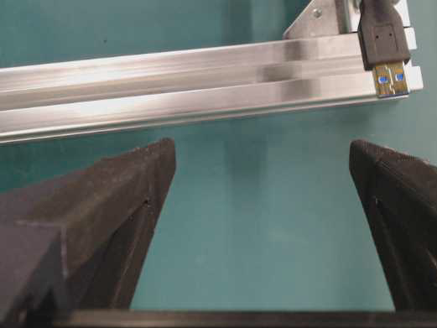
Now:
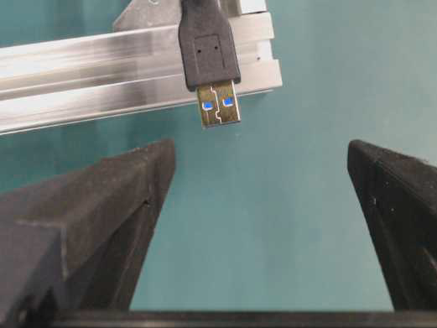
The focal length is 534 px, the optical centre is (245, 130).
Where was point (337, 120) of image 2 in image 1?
out of view
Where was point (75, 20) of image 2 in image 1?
[244, 33]
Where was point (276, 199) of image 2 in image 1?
hidden
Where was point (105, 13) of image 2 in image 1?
[267, 28]
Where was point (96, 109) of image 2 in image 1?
[270, 100]
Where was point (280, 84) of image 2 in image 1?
[421, 87]
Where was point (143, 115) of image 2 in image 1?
[296, 114]
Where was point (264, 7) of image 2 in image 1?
[409, 24]
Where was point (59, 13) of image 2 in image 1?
[231, 28]
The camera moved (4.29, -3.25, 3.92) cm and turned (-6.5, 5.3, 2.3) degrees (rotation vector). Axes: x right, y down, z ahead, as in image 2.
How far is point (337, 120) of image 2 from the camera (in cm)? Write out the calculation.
Match in image 1: out of view, so can't triangulate
Depth by eye ≈ 24.2 cm
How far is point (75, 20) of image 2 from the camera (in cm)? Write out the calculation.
Match in image 1: (244, 33)
Lens distortion: small
Corrected for the turn = (244, 33) rotated by (6.5, -5.3, -2.3) degrees = (188, -31)
Parallax in x = 188 − 75 = 113 px
Pixels from centre = 188 − 245 = -57 px
Depth = (focal length × move right − pixels from centre × move ahead) / parallax = (534 × 4.29 − (-57) × 3.92) / 113 = (2290.86 − (-223.44)) / 113 = 2514.3 / 113 = 22.3 cm
